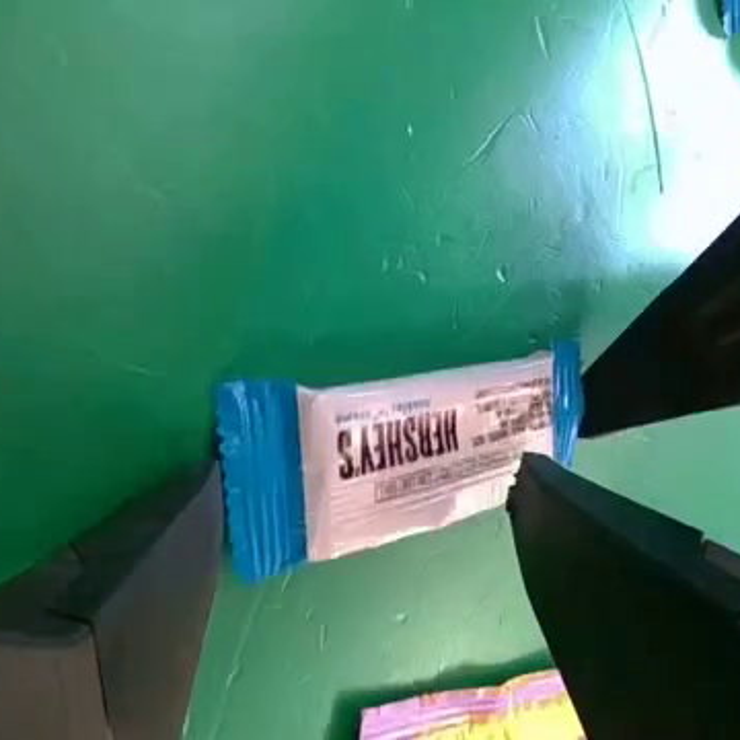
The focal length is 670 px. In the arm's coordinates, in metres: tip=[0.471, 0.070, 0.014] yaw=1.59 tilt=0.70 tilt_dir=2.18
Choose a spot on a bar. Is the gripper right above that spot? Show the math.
Bar: pixel (401, 465)
Going straight down, the gripper lands at: (332, 475)
Offset right in the image ≈ 0.016 m
Offset up in the image ≈ 0.001 m
Image right, in the arm's axes = (cos(yaw), sin(yaw)) = (cos(1.59), sin(1.59)) = (-0.019, 1.000)
Image up, in the arm's axes = (-sin(yaw), cos(yaw)) = (-1.000, -0.019)
Move = offset right * image right + offset up * image up = 0.016 * (-0.019, 1.000) + 0.001 * (-1.000, -0.019) = (-0.001, 0.016) m
New position = tip + move = (0.471, 0.070) + (-0.001, 0.016) = (0.470, 0.086) m
Length of the move = sqrt((-0.001)^2 + 0.016^2) = 0.016 m
Lined up (within 0.02 m)? 0.016 < 0.02, so yes
